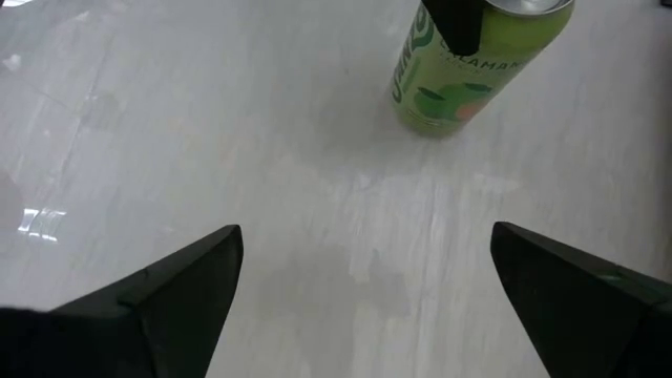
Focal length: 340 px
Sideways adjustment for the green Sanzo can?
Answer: 4.9 centimetres to the right
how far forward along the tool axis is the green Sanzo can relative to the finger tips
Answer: 9.7 centimetres
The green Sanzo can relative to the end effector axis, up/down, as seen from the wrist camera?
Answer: 4.5 centimetres up
